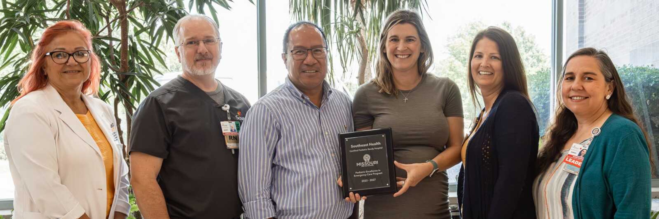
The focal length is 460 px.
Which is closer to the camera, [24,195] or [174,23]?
[24,195]

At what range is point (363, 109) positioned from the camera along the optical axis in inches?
87.9

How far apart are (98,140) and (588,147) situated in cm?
212

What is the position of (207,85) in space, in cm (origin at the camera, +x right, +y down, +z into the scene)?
(-57, -11, 213)

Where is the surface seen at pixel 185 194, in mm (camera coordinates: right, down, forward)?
(-628, 373, 1992)

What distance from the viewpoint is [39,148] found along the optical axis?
1.85m

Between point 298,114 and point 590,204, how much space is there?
3.95 feet

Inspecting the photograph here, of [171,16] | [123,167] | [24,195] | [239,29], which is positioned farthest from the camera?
[239,29]

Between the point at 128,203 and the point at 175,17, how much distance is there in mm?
1221

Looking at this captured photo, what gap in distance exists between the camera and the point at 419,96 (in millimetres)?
2180

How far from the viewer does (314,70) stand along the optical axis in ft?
6.81

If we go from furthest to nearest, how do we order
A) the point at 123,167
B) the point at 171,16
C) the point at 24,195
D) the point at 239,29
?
the point at 239,29 > the point at 171,16 > the point at 123,167 > the point at 24,195

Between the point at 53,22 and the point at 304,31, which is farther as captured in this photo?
the point at 53,22

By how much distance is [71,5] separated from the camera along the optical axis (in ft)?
9.07

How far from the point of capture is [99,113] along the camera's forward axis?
2.25m

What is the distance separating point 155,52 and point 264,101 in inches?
57.5

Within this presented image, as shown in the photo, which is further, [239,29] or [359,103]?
[239,29]

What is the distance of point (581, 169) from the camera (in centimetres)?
175

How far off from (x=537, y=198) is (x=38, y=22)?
2931mm

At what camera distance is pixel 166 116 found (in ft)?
6.39

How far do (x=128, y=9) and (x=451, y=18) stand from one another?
2.75 metres

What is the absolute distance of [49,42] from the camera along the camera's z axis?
2016 millimetres

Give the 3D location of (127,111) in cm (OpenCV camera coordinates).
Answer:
(-128, 2, 291)
